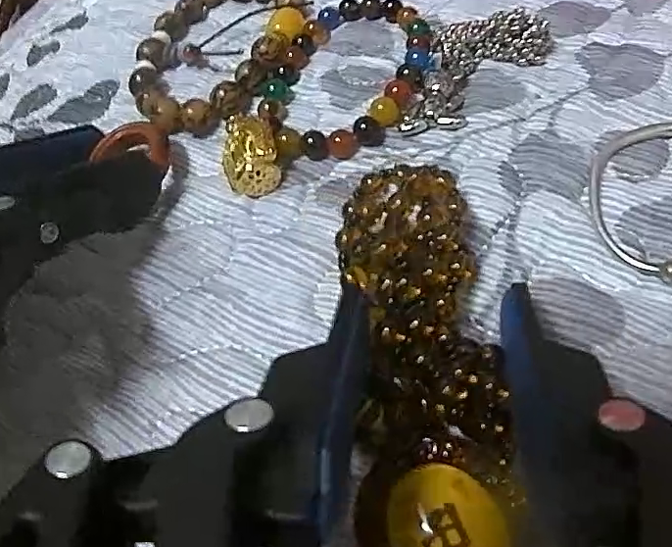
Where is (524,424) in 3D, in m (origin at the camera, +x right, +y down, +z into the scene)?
(0.028, 0.024, 0.087)

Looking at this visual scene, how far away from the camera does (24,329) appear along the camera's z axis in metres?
0.162

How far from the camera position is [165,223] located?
169 millimetres

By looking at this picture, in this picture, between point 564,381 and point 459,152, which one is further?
point 459,152

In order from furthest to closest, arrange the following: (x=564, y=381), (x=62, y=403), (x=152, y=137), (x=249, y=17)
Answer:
(x=249, y=17) → (x=152, y=137) → (x=62, y=403) → (x=564, y=381)

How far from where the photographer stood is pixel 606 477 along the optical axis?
0.229 feet

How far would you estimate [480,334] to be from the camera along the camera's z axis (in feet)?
0.423

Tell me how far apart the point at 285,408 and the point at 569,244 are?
8.2 cm

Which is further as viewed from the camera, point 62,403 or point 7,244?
point 62,403

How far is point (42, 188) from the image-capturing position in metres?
0.133

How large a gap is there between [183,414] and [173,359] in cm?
1.5

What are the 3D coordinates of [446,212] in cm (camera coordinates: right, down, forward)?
(2.5, -1.4, 13.6)

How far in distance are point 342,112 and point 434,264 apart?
66mm

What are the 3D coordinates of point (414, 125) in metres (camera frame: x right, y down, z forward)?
(0.022, -0.041, 0.162)

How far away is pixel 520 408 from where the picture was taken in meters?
0.091

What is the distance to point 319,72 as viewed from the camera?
7.28 inches

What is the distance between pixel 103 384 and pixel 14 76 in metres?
0.168

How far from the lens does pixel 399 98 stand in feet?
0.540

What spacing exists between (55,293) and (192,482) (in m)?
0.116

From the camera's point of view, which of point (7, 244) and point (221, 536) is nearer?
point (221, 536)

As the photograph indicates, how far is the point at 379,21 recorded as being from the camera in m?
0.193

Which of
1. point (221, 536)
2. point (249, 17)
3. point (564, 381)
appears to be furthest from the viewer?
point (249, 17)

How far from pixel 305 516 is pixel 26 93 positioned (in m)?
0.227
